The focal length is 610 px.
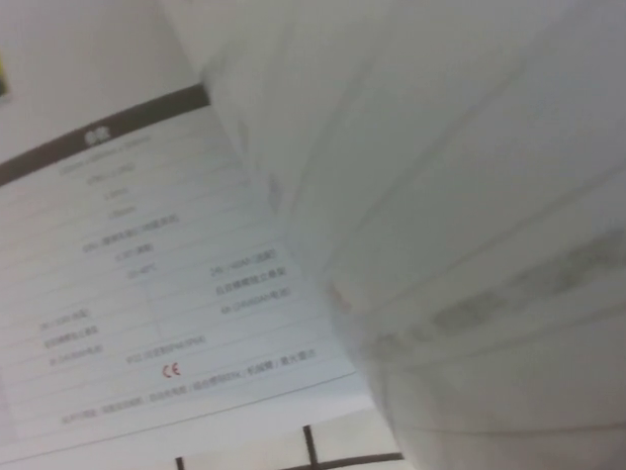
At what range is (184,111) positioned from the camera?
235 mm

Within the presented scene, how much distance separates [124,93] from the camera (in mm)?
239

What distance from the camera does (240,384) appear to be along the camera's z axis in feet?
0.76

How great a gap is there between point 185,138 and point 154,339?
0.08 meters

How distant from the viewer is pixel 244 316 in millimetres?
231

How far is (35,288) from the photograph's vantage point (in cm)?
24.8

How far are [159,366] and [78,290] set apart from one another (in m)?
0.04

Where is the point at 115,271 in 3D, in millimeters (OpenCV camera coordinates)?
(-77, 14, 240)

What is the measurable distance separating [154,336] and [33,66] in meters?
0.12

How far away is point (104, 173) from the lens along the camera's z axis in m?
0.24

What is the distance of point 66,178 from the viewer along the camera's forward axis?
0.24m

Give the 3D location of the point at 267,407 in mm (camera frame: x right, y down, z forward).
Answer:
(-17, 65, 231)

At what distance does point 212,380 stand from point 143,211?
7.0 cm

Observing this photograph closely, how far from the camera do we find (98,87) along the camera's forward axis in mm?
240

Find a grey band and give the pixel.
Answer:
(105,138)
